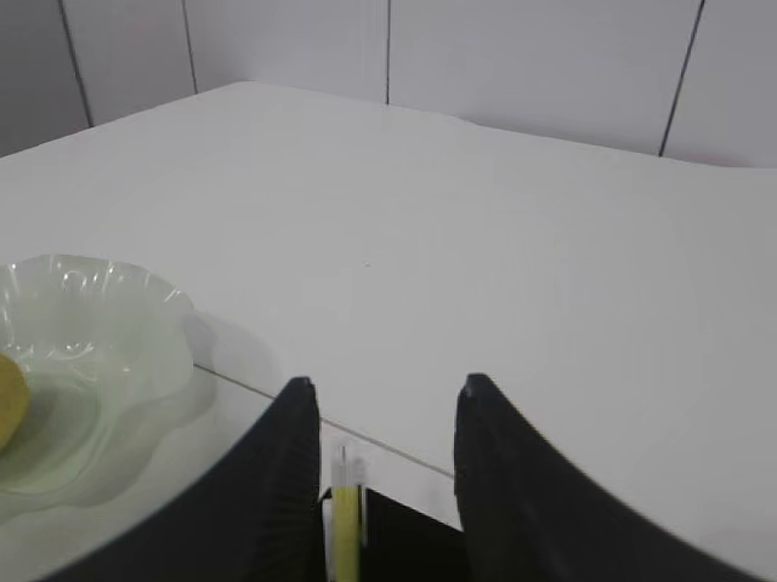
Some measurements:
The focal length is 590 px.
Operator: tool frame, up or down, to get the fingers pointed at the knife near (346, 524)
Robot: down
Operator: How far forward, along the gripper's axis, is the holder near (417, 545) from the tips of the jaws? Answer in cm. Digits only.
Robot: 3.8
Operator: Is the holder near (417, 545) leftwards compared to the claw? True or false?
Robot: False.
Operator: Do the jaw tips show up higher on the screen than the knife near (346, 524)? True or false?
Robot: True.
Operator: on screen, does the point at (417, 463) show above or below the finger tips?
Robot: Below.
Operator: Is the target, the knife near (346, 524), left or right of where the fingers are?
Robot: left
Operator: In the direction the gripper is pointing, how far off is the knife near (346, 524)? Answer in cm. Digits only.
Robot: 4.0
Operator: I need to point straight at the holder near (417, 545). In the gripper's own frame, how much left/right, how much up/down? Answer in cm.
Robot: right: 1.1; down: 8.6
